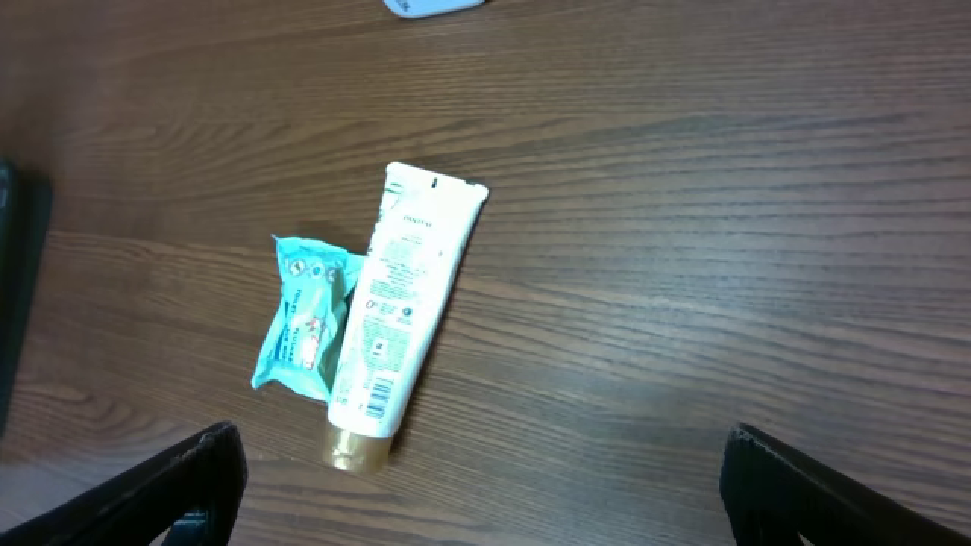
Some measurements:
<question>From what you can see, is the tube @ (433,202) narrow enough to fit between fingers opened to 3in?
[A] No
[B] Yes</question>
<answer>[B]</answer>
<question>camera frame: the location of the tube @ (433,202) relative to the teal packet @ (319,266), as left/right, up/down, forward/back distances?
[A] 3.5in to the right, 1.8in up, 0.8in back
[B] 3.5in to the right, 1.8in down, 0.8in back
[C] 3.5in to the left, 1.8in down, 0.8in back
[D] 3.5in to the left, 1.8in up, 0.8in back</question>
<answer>[A]</answer>
